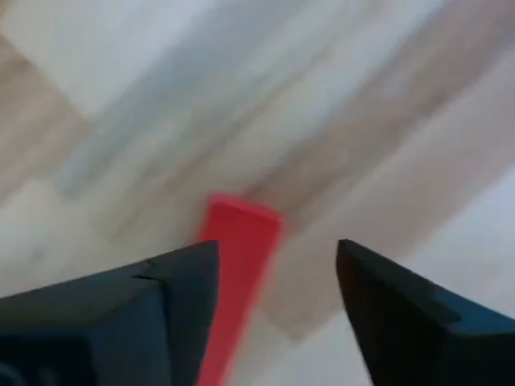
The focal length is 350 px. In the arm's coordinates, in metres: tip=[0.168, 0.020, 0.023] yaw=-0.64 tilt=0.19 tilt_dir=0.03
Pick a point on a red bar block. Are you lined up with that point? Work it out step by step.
Red bar block: at (244, 224)
Going straight down, the gripper lands at: (259, 227)
Offset right in the picture ≈ -0.006 m
Offset up in the picture ≈ 0.002 m
Picture right, in the arm's axes = (cos(yaw), sin(yaw)) = (cos(-0.64), sin(-0.64)) = (0.802, -0.597)
Picture up, in the arm's axes = (-sin(yaw), cos(yaw)) = (0.597, 0.802)
Move = offset right × picture right + offset up × picture up = -0.006 × (0.802, -0.597) + 0.002 × (0.597, 0.802) = (-0.004, 0.005) m
Goal = tip + move = (0.168, 0.020) + (-0.004, 0.005) = (0.164, 0.025) m
Length of the move = √((-0.004)² + 0.005²) = 0.006 m
Lined up (within 0.02 m)? 0.006 < 0.02, so yes
